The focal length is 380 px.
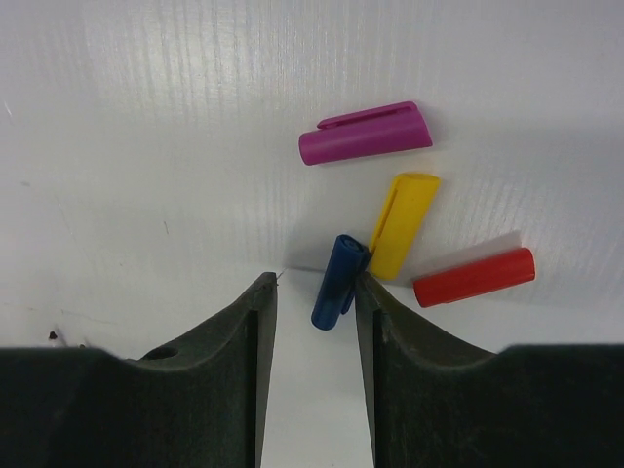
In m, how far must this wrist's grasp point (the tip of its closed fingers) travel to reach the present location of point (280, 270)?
0.02

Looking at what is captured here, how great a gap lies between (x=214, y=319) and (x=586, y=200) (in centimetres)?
12.2

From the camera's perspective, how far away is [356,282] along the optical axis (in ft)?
0.47

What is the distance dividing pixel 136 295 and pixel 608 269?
196mm

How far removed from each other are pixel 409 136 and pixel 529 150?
3.9 centimetres

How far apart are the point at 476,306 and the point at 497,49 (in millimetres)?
91

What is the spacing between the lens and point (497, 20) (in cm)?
10.7

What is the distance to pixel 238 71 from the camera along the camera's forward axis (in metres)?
0.13

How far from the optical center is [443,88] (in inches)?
4.61

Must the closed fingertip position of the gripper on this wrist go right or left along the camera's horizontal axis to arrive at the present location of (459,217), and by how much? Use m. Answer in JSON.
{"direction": "right", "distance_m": 0.051}

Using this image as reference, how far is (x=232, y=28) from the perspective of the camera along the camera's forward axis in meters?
0.12

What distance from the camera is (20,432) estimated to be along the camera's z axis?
3.1cm

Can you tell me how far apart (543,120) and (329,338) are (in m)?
0.12

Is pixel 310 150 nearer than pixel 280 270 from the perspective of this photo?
Yes

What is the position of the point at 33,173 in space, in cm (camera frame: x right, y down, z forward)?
(-12.2, -2.8, 16.2)

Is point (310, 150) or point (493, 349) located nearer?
point (310, 150)

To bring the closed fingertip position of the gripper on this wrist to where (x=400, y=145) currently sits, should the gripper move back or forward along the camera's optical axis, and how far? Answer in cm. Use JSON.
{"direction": "back", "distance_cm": 3.0}

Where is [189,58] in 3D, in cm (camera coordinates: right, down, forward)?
(-4.3, -6.1, 12.8)

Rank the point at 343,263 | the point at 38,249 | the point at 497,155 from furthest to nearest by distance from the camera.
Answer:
1. the point at 38,249
2. the point at 343,263
3. the point at 497,155

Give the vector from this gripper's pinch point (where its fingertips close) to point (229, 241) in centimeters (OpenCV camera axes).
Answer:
(-3.5, -1.5, 0.8)

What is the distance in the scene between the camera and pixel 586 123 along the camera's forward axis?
114 mm

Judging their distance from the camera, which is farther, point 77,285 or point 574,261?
point 77,285

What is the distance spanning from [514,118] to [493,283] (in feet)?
0.18

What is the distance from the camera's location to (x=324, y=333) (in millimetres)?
170

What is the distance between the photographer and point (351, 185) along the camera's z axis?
0.14 metres

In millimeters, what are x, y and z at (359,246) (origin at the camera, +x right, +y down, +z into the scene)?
(15, 3, 144)

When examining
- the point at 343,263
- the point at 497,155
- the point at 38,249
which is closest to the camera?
the point at 497,155
